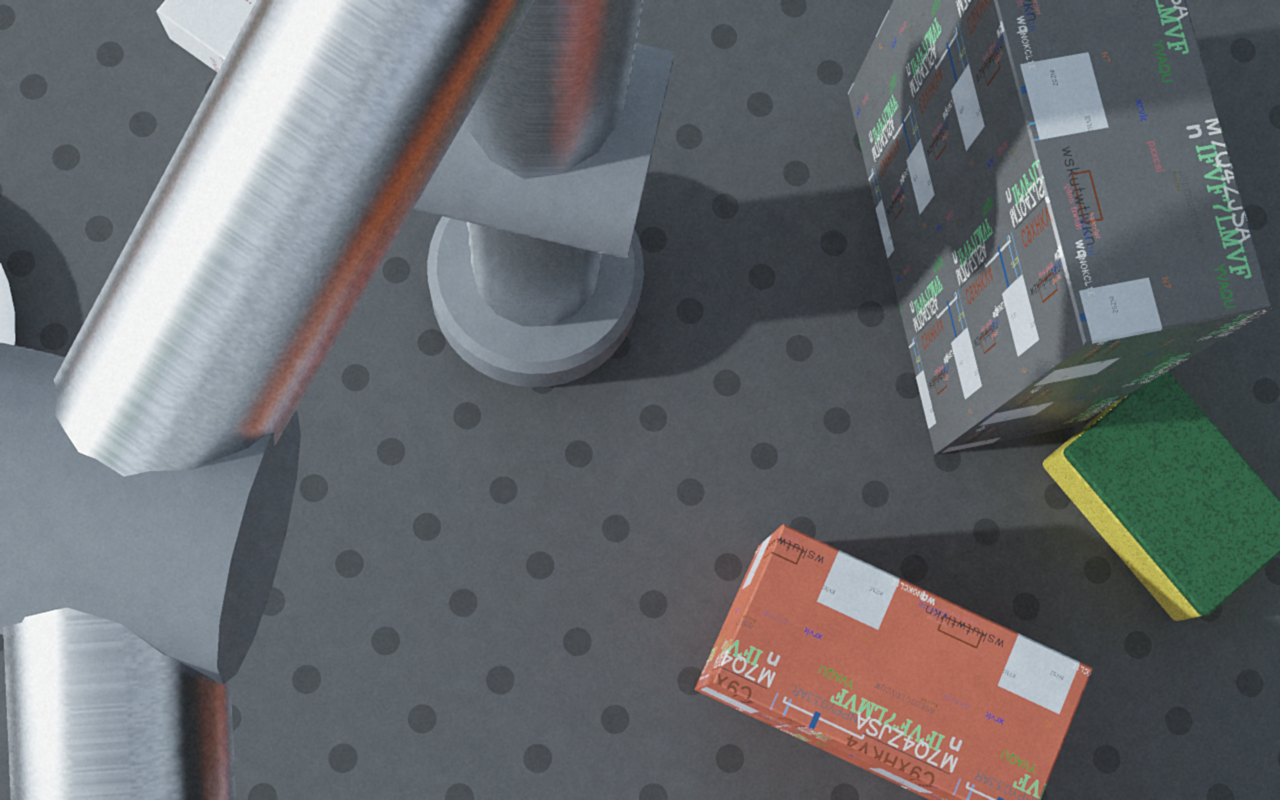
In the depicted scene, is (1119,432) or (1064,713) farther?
(1119,432)

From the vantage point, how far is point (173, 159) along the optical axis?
39.2cm

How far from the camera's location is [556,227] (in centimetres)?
55.7

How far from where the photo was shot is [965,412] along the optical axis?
2.297ft

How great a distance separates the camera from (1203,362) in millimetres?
774

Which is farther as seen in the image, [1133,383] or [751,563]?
[751,563]

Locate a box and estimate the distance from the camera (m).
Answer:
[1050, 205], 0.564 m

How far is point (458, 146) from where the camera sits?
54.0 centimetres

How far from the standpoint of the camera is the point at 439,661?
0.729m

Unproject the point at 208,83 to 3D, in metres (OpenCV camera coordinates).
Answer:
(-0.186, -0.136, 0.770)

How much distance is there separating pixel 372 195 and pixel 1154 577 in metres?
0.458

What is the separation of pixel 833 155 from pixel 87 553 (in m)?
0.461

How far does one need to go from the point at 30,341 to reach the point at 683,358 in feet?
0.893

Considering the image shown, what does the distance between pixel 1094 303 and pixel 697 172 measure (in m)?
0.256

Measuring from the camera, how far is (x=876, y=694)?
663 mm

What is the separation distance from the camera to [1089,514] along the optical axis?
29.52 inches

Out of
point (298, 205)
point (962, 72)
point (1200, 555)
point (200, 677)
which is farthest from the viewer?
point (1200, 555)

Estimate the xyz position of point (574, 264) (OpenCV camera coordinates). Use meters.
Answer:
(-0.024, -0.049, 0.646)
